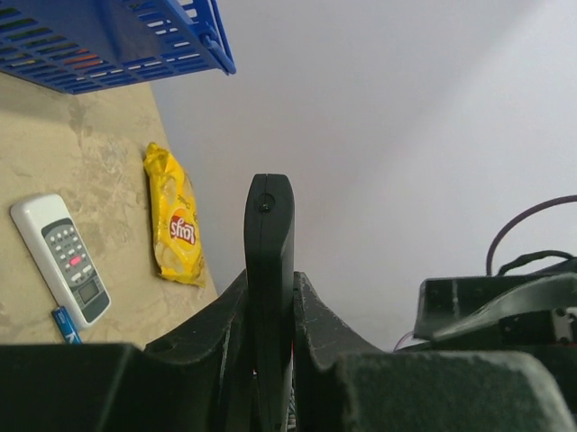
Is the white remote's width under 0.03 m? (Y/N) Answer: N.
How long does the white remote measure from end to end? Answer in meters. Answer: 0.131 m.
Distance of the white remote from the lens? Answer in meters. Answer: 0.317 m.
